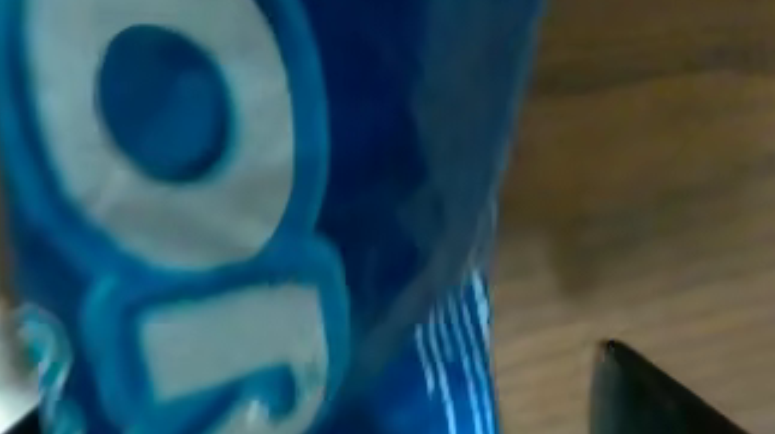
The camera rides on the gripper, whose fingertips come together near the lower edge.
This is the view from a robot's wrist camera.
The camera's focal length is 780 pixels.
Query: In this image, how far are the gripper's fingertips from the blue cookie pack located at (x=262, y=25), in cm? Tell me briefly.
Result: That's about 5.3 cm.
